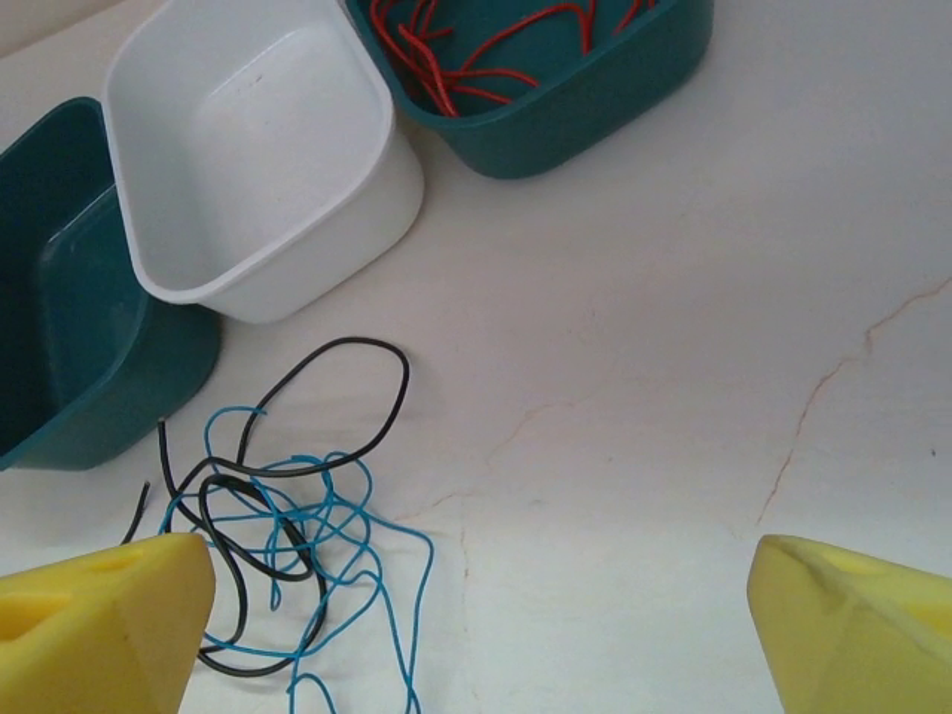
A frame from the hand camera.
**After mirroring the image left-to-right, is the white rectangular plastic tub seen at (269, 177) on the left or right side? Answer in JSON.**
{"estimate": "right"}

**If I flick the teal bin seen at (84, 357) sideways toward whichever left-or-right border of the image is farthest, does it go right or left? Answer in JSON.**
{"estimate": "right"}

